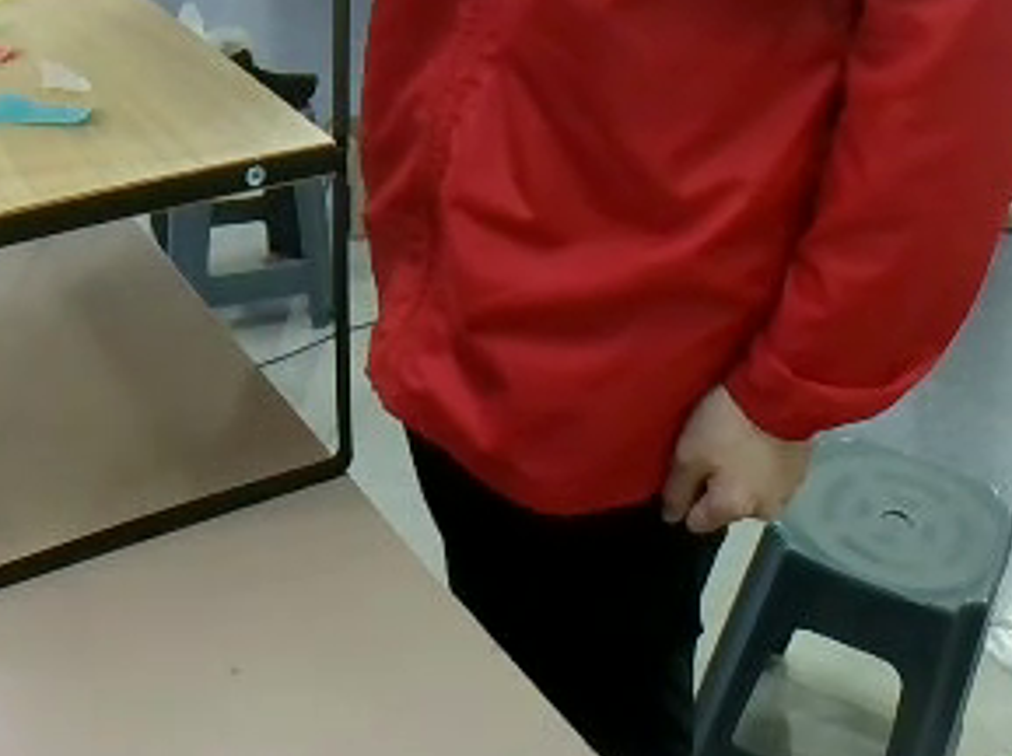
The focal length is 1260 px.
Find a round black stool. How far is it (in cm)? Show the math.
Location: (877, 533)
Opposite edges: (728, 619), (967, 699)
Size in the image = sqrt((967 - 728)^2 + (699 - 619)^2) = 252 px
Physical size ≈ 27.1 cm
Depth = focal length * physical size / size in the image = 1260 * 27.1 / 252 = 135.5 cm
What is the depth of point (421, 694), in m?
0.470
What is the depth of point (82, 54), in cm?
54.7
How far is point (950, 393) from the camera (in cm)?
235.9
